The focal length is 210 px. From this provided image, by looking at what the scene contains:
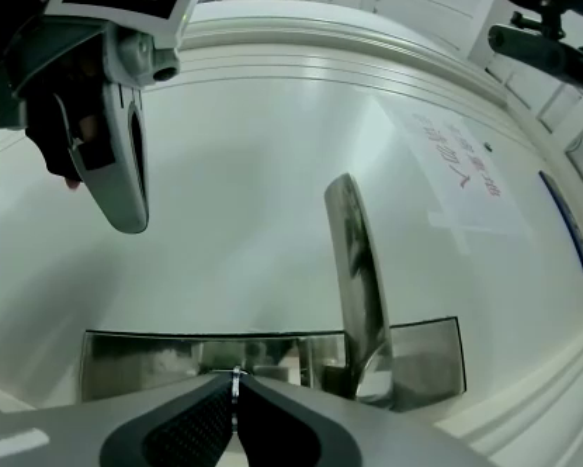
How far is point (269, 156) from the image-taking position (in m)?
0.248

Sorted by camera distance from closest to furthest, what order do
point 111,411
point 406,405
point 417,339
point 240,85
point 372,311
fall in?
1. point 111,411
2. point 372,311
3. point 406,405
4. point 417,339
5. point 240,85

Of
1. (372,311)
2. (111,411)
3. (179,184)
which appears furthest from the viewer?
(179,184)

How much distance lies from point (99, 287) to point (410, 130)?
1.568 feet

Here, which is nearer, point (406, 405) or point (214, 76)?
point (406, 405)

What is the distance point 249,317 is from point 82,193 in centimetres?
26.2

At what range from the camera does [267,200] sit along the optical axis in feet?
0.699

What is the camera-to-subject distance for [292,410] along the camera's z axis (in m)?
0.066

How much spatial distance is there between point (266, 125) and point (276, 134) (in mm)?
24

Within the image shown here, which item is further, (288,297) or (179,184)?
(179,184)

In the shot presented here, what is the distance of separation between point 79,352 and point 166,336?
8.8 cm

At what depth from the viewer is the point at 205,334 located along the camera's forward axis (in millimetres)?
138

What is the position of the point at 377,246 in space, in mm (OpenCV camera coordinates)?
(82, 11, 203)

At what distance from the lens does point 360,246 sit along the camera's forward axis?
115mm

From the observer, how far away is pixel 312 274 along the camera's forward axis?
17.8cm

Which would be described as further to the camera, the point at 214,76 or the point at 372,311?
the point at 214,76

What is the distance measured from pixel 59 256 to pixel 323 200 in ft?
0.959

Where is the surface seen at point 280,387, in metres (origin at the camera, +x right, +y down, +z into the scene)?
(-0.003, 0.072, 0.084)

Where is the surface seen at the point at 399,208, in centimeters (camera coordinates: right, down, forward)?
(12.0, -2.9, 23.4)

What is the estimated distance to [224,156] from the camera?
0.240 meters

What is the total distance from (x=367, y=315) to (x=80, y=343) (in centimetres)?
22.1

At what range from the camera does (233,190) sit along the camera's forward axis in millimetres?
214

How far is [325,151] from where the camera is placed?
0.267 meters
